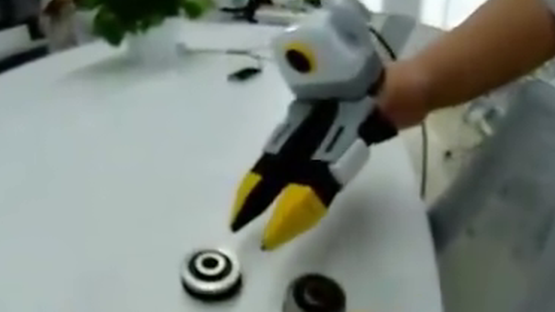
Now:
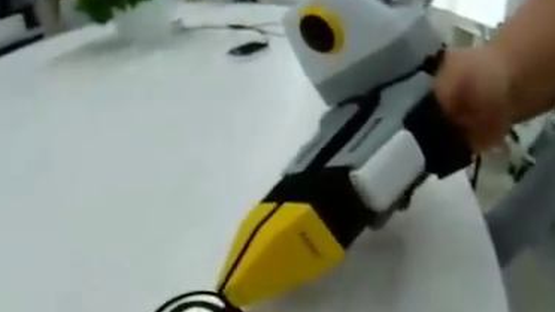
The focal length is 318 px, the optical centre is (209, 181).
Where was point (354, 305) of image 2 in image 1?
[312, 256]
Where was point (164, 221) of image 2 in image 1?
[183, 203]
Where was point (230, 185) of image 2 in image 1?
[229, 181]
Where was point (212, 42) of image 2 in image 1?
[213, 65]
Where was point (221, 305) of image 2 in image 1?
[227, 252]
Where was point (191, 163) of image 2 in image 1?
[200, 166]
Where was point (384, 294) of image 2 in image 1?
[334, 251]
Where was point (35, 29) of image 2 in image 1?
[39, 40]
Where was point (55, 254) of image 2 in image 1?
[106, 224]
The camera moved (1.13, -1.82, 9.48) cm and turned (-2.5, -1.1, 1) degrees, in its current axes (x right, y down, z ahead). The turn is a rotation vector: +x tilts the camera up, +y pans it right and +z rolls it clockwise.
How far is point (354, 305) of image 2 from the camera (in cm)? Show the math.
In image 1: (312, 256)
Lens distortion: too large to triangulate
Depth by eye ≈ 14.9 cm
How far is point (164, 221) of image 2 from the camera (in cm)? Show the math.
In image 1: (183, 203)
Lens distortion: small
Without the rotation = (183, 203) rotated by (2.5, 1.1, -1) degrees = (189, 189)
Parallax in y = 189 − 221 = -32 px
Pixels from centre = 189 − 181 = 8 px
Depth = (focal length × move down − pixels from centre × move ahead) / parallax = (318 × (-1.82) − 8 × 9.48) / (-32) = (-578.76 − 75.84) / (-32) = -654.6 / (-32) = 20.5 cm
